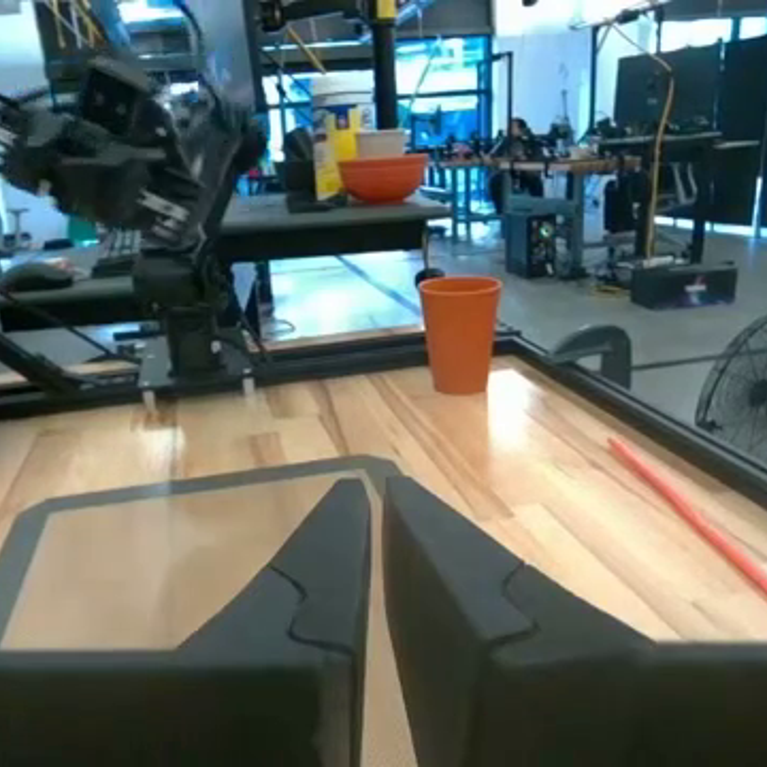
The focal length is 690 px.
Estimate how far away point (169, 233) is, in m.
0.544
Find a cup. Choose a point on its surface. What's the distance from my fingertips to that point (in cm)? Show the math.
Where the fingertips would meet: pixel (378, 504), depth ≈ 10.9 cm
Cup: pixel (459, 331), depth ≈ 67.8 cm
Ahead = object depth − fingertip depth = 67.8 − 10.9 = 56.9 cm
Right of the fingertips ≈ 13.4 cm
Down from the fingertips ≈ -7.3 cm
Total distance = √(ahead² + right² + down²) = √(56.9² + 13.4² + (-7.3)²) = 58.9 cm
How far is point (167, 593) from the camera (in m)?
0.420
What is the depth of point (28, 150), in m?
0.455
